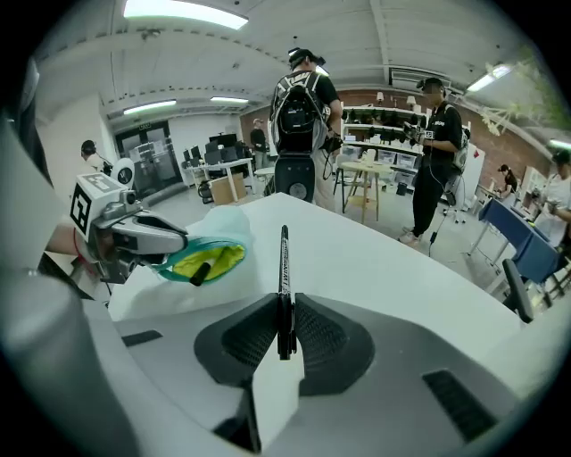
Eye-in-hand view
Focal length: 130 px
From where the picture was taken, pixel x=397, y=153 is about 2.26 meters away.
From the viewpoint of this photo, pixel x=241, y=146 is 2.54 meters away.
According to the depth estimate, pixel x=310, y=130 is 0.78 meters from the camera.
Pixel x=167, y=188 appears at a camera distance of 3.89 meters.
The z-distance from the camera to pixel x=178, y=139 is 3.54 meters.
